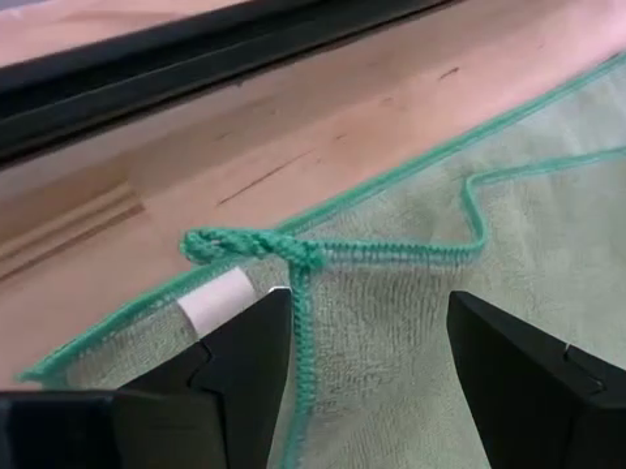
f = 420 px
Q1. Could you estimate how far the spot at (343, 258) is from the camera?
1: 168mm
2: 237mm
A1. 1

Q2. Would the spot at (77, 134) be more than 70mm from the camera in this shot?
1: Yes
2: No
A2. 1

Q3. At what distance from the camera does the spot at (511, 244) appear?
1: 210mm
2: 302mm
A3. 1

Q4. How much farther from the viewer is the spot at (402, 94) than the spot at (526, 349)?
1: 120mm
2: 67mm
A4. 1

Q5. Please report the distance between the lens and the spot at (150, 397).
1: 41mm
2: 22mm
A5. 1

Q6. Estimate the distance from the camera to the spot at (31, 192).
1: 129mm
2: 242mm
A6. 1

